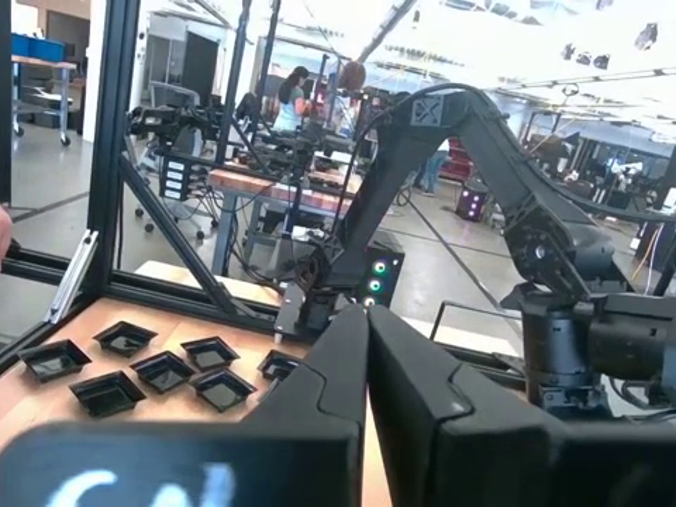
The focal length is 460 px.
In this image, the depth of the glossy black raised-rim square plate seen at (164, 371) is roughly 0.569m.
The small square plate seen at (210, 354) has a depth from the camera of 0.629m.
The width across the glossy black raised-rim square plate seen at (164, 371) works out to 0.057m.
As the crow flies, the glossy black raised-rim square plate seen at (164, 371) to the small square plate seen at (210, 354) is 0.075m.
